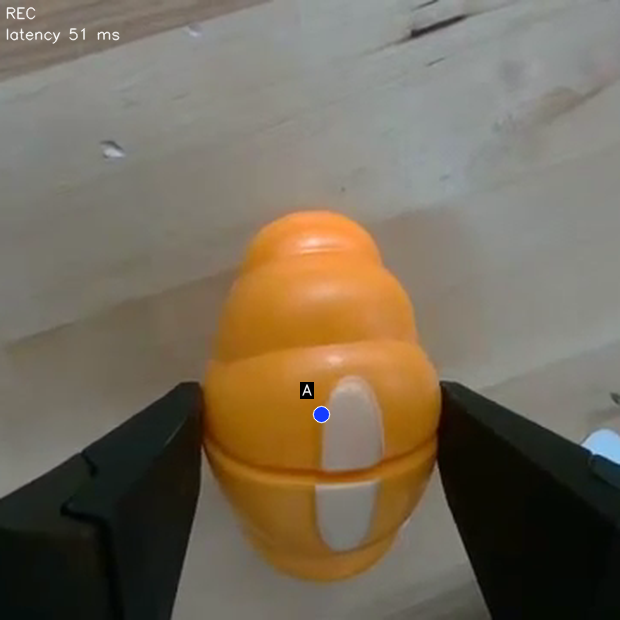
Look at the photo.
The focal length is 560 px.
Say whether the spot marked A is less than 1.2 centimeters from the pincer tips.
nope
